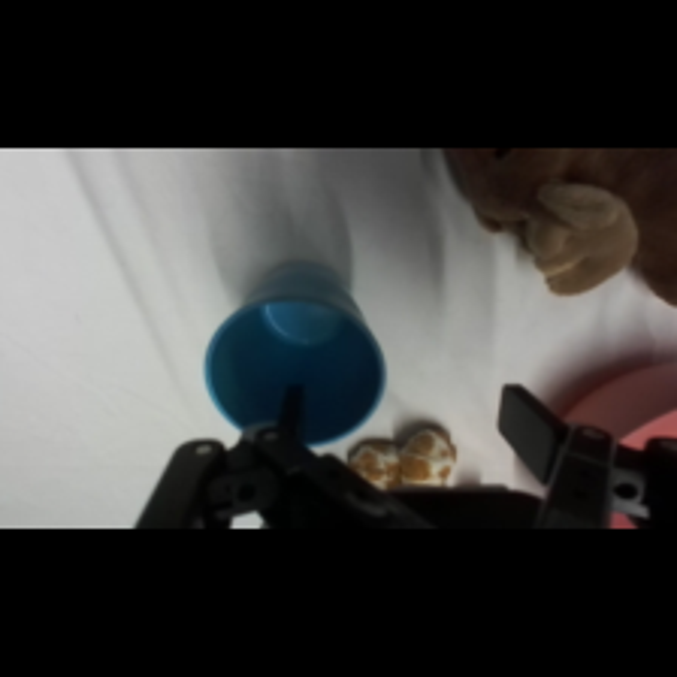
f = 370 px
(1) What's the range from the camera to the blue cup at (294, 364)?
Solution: The blue cup at (294, 364) sits about 0.228 meters away.
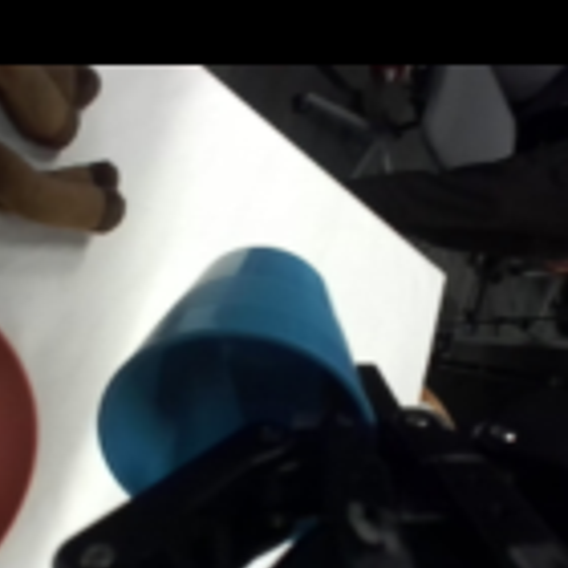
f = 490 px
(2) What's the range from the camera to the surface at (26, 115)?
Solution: The surface at (26, 115) sits about 0.282 meters away.
